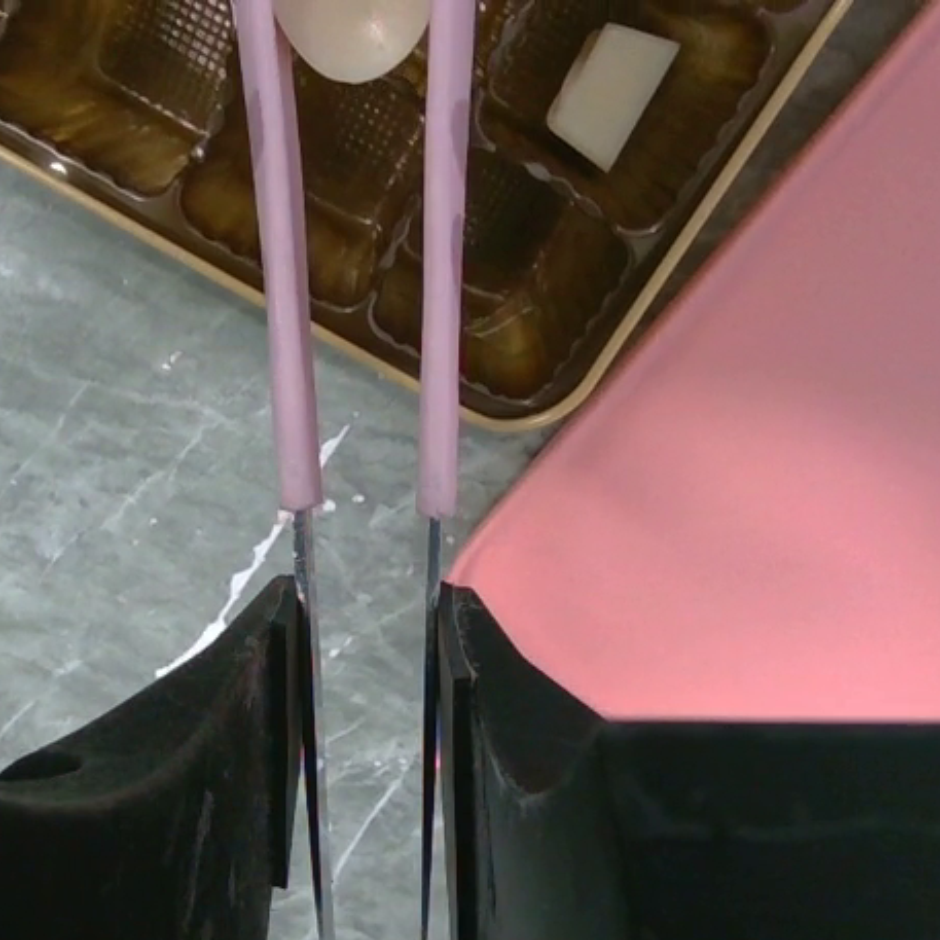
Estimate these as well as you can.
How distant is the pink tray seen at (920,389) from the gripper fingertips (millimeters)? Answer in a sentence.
Measured from the fingertips, the pink tray seen at (920,389) is 167 mm away.

